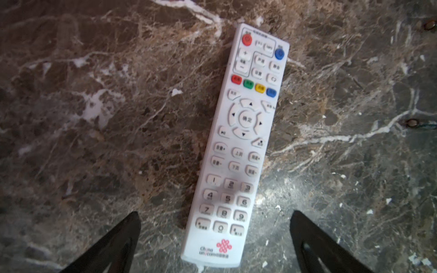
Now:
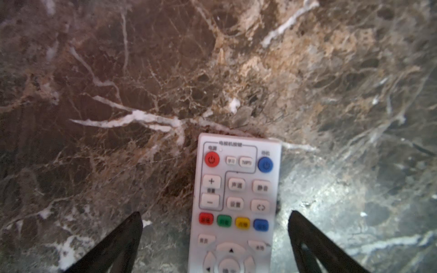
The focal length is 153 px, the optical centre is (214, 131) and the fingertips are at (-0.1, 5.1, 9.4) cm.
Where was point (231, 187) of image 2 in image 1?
[257, 61]
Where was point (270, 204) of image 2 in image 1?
[278, 80]
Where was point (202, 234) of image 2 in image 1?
[232, 89]
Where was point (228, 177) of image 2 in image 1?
[256, 55]
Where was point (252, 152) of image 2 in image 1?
[273, 43]
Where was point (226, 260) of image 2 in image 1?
[246, 110]
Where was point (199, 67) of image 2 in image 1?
out of view
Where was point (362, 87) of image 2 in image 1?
[333, 36]
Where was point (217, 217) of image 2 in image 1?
[244, 80]
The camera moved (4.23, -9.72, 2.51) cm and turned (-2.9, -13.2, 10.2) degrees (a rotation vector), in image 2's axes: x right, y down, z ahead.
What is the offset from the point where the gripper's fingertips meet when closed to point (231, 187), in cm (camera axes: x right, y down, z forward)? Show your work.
In image 1: (257, 61)
Lens distortion: small
Corrected for the turn = (257, 61) rotated by (2.9, 13.2, -10.2) degrees = (284, 34)
Parallax in y = 34 - 187 = -153 px
Pixels from centre = 34 - 131 = -97 px
Depth = (focal length * move down - pixels from centre * move ahead) / parallax = (153 * (-9.72) - (-97) * 2.51) / (-153) = (-1487.16 - (-243.47)) / (-153) = -1243.69 / (-153) = 8.1 cm
Right of the camera ~ 0.9 cm
Down from the camera ~ 2.8 cm
From the fingertips = (right, down, depth) - fingertips = (0.9, 2.8, 8.1) - (-0.1, 5.1, 9.4) = (1.0, -2.3, -1.3) cm
Between the fingers? no
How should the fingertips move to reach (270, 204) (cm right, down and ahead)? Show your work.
In image 1: (278, 80)
Lens distortion: small
Corrected for the turn = (278, 80) rotated by (2.9, 13.2, -10.2) degrees = (313, 48)
Parallax in y = 48 - 204 = -156 px
Pixels from centre = 48 - 131 = -83 px
Depth = (focal length * move down - pixels from centre * move ahead) / parallax = (153 * (-9.72) - (-83) * 2.51) / (-156) = (-1487.16 - (-208.33)) / (-156) = -1278.83 / (-156) = 8.2 cm
Right of the camera ~ 3.0 cm
Down from the camera ~ 3.7 cm
From the fingertips = (right, down, depth) - fingertips = (3.0, 3.7, 8.2) - (-0.1, 5.1, 9.4) = (3.1, -1.4, -1.2) cm
Between the fingers? no
